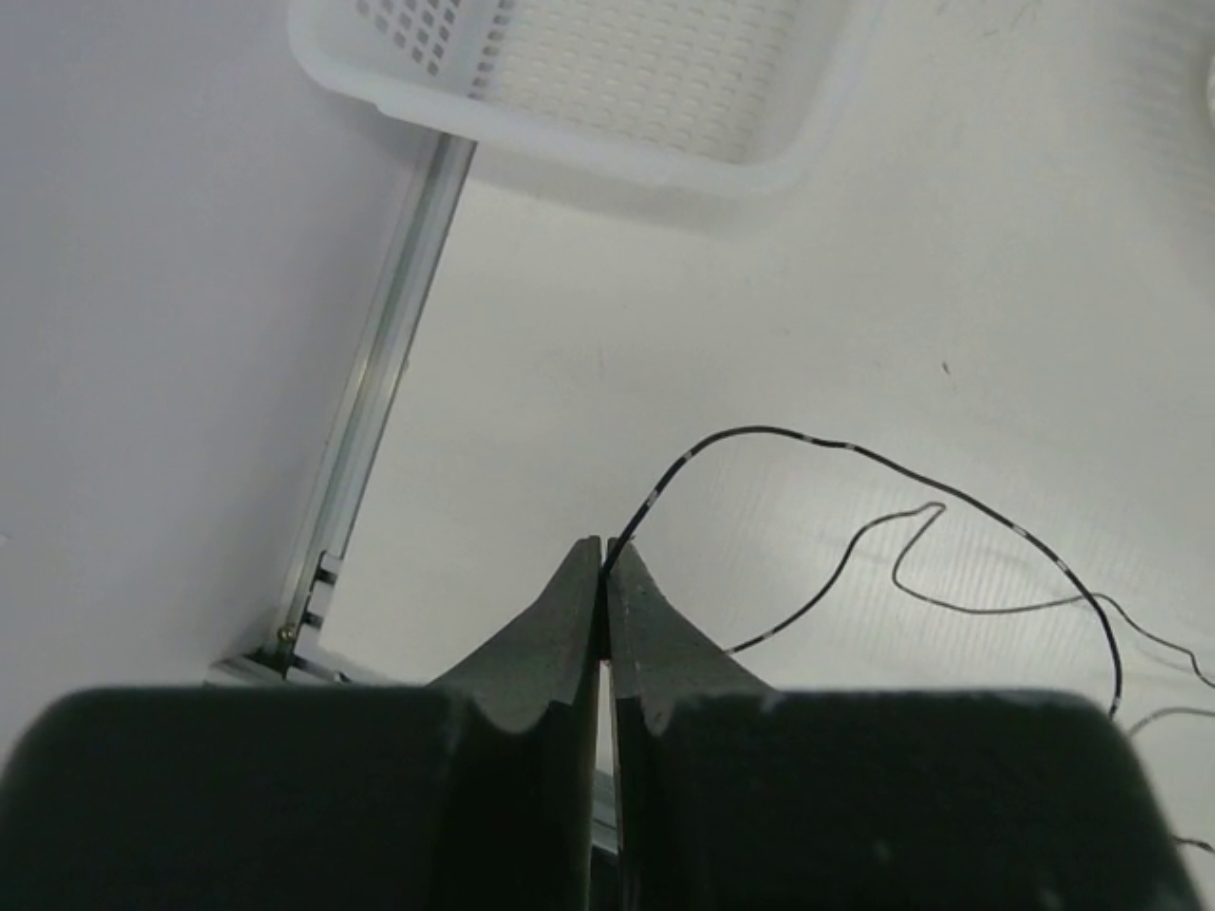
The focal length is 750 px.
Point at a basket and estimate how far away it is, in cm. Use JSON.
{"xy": [714, 95], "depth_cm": 41.4}
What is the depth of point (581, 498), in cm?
43.0
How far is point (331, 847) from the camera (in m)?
0.030
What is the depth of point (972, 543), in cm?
38.6
